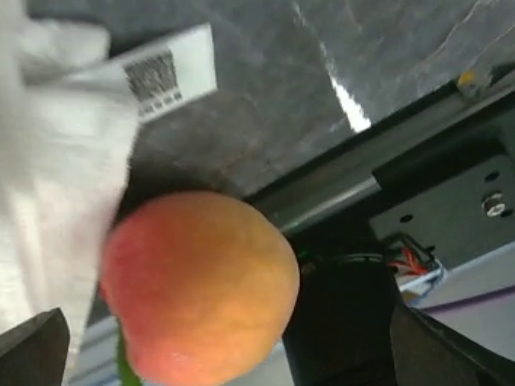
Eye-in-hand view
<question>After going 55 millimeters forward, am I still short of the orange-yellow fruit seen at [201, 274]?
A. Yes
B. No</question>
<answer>B</answer>
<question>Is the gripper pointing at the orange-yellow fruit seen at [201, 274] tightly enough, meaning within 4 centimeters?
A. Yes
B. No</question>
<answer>A</answer>
